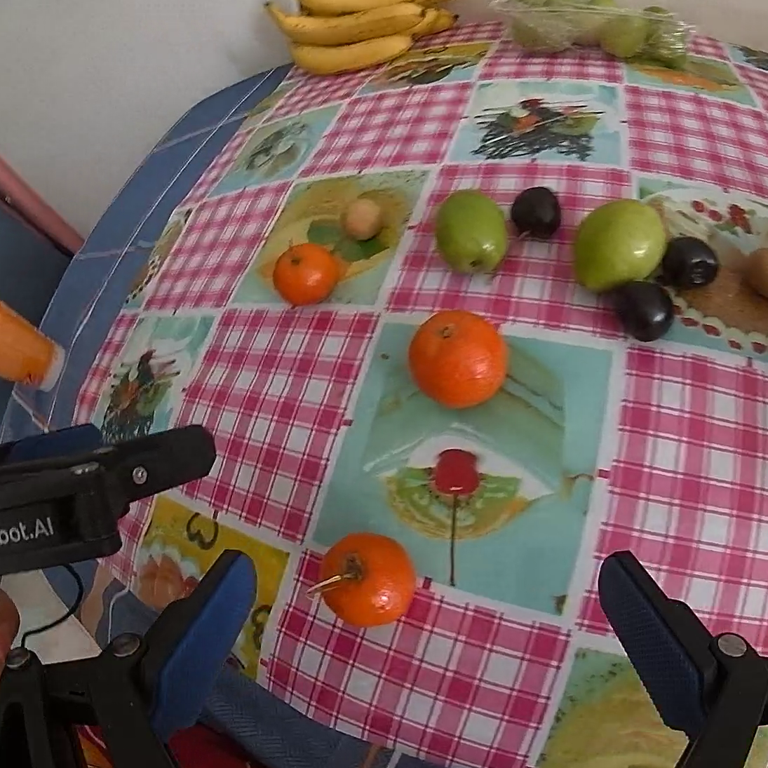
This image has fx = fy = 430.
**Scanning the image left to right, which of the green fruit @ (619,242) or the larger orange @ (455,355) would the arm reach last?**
The green fruit

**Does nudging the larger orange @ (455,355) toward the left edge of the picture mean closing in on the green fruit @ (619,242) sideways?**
No

